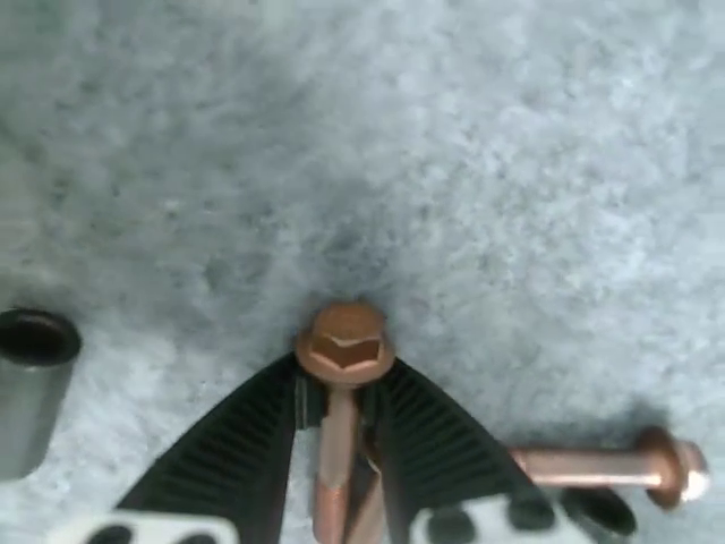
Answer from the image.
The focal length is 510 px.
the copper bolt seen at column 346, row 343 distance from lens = 10.5 cm
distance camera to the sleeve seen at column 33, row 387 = 10.4 cm
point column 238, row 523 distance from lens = 7.9 cm
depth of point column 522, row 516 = 7.5 cm
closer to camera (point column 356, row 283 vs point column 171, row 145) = point column 171, row 145
